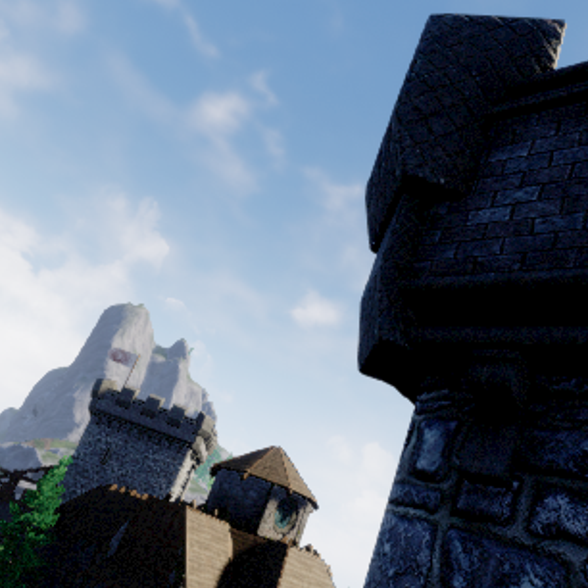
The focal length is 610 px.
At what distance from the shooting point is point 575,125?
4613 millimetres

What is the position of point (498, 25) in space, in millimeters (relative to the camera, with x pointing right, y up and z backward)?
(1885, 2430, -5675)

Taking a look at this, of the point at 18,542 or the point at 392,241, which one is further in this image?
the point at 18,542

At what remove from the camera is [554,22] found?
5.76m

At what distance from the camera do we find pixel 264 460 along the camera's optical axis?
33580mm

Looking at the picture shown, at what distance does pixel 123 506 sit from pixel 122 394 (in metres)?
21.2

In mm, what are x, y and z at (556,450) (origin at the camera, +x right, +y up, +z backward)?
(1711, -1024, -3856)

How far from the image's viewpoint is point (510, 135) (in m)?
4.99

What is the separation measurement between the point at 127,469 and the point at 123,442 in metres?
2.53

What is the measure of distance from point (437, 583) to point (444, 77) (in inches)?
159

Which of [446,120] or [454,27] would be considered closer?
[446,120]

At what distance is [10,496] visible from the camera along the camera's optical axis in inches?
2333

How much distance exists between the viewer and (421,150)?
5028 millimetres

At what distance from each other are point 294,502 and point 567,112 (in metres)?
31.3

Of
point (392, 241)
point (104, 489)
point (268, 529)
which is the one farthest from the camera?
point (104, 489)

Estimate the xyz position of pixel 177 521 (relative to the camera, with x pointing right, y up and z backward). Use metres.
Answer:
(-5.41, -10.80, -28.71)

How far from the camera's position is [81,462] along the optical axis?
5656 centimetres

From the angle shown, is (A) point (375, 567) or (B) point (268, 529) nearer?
(A) point (375, 567)

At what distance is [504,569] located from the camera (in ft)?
12.0

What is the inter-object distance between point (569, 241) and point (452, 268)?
2.81 ft

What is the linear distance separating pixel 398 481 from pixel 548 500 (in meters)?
1.17

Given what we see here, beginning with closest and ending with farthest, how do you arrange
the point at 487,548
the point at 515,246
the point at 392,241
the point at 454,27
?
the point at 487,548, the point at 515,246, the point at 392,241, the point at 454,27

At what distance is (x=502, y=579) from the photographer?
3629mm
